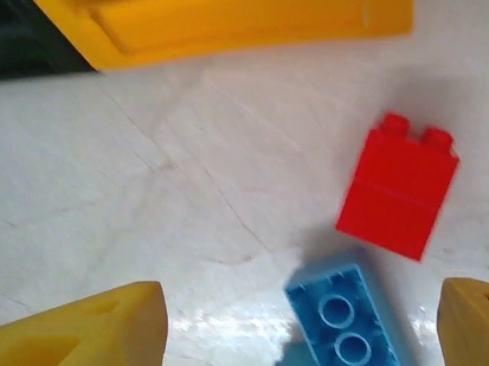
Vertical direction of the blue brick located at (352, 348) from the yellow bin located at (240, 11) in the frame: down
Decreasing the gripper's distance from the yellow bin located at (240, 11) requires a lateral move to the left.
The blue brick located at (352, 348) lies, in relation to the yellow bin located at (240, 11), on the right side of it in the image.
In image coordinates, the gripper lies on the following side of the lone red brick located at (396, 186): left.
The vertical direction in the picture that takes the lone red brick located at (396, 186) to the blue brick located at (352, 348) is down.
